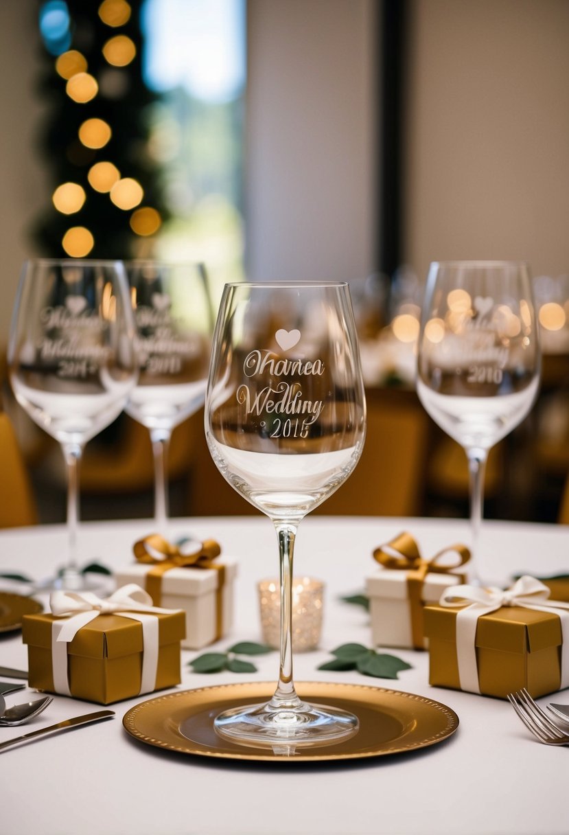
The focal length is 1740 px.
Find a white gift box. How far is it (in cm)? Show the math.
Location: (192, 598)
Edge pixels: (127, 566), (232, 618)
Apparent span = sqrt((232 - 127)^2 + (618 - 566)^2) = 117 px
Physical span: about 6.7 cm
Distance = focal length * physical span / apparent span = 1740 * 6.7 / 117 = 99.6 cm
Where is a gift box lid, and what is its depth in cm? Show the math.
Location: (103, 633)
Edge pixels: (22, 636), (184, 631)
Apparent span = sqrt((184 - 22)^2 + (636 - 631)^2) = 162 px
Physical span: about 8.2 cm
Distance = focal length * physical span / apparent span = 1740 * 8.2 / 162 = 88.1 cm
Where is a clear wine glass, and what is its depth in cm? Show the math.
Location: (285, 452)
Edge pixels: (285, 282), (289, 750)
Apparent span = sqrt((289 - 285)^2 + (750 - 282)^2) = 468 px
Physical span: about 21.7 cm
Distance = focal length * physical span / apparent span = 1740 * 21.7 / 468 = 80.7 cm
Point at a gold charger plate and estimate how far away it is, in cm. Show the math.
Location: (366, 702)
Edge pixels: (123, 719), (456, 719)
Apparent span = 456 - 123 = 333 px
Physical span: about 16.0 cm
Distance = focal length * physical span / apparent span = 1740 * 16.0 / 333 = 83.6 cm
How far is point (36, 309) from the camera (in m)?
1.13
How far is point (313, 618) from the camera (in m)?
0.99
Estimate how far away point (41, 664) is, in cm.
89.2
